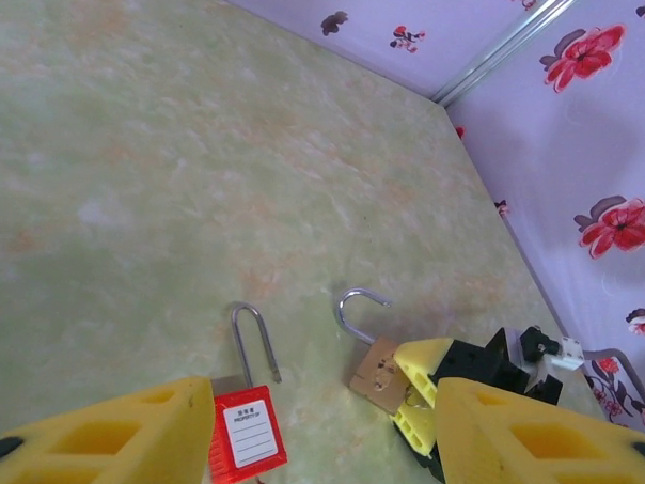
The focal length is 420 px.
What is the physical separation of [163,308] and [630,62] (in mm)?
730

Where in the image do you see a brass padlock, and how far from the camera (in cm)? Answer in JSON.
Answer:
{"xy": [381, 372], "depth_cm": 31.7}

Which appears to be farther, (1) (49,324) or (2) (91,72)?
(2) (91,72)

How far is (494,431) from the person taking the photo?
2.59 inches

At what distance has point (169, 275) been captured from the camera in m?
0.27

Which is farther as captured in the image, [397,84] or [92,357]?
[397,84]

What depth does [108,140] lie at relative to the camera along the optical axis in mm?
290

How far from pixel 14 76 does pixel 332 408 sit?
1.014 ft

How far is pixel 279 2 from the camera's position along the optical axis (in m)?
0.55

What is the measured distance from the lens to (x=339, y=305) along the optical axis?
1.166 feet

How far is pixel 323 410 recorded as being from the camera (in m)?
0.29

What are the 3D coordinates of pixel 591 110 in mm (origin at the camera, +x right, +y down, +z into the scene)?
(421, -206, 655)

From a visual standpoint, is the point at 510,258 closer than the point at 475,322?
No

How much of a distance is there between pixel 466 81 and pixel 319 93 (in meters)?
0.41

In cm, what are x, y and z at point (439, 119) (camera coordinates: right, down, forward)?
(20.9, -21.9, 75.0)

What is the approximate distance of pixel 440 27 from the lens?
2.212 ft

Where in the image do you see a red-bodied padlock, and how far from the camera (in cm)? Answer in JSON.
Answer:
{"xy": [245, 434], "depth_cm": 22.9}

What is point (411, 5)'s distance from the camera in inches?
24.31

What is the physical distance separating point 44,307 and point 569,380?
2.027 ft
